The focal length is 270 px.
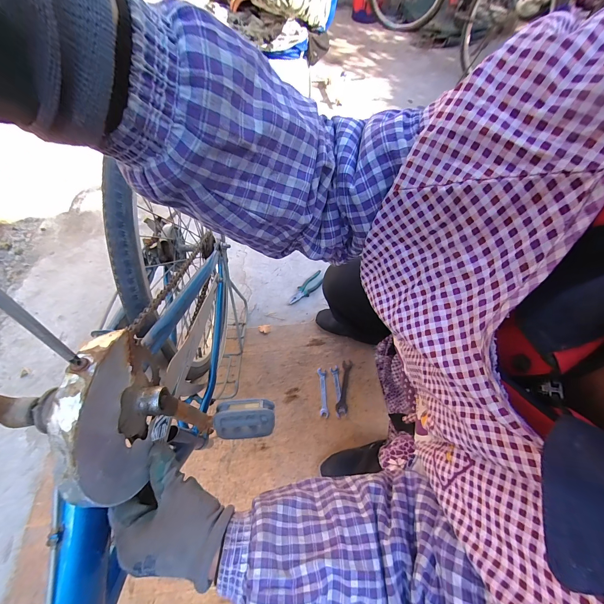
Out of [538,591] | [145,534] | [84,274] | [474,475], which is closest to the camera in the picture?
[538,591]

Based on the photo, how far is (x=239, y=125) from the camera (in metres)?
0.150

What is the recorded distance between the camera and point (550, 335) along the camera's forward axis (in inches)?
5.48

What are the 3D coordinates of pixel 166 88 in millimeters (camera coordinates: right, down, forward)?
(-66, -104, 129)

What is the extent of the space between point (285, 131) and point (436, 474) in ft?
1.056

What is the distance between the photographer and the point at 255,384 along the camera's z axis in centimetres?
84.5

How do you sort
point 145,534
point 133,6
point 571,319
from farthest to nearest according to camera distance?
point 145,534 > point 571,319 > point 133,6

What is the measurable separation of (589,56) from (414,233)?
115mm

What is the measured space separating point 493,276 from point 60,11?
22.9cm

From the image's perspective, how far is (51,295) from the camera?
1027 millimetres

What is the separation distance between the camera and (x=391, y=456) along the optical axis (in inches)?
15.98

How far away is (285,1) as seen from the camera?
3.682ft

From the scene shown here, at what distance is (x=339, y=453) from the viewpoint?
0.726 meters

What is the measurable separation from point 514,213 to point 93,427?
1.097 feet

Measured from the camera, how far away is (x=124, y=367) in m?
0.250

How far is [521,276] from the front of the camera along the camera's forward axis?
152 mm

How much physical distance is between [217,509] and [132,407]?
0.135 meters

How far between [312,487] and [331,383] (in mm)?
545

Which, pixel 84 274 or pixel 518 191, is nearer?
pixel 518 191

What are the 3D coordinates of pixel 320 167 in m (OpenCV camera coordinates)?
(0.015, -0.106, 0.209)

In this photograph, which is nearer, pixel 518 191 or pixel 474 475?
pixel 518 191

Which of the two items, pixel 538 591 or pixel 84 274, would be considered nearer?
pixel 538 591

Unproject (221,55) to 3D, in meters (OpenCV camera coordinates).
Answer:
(-0.040, -0.124, 0.133)
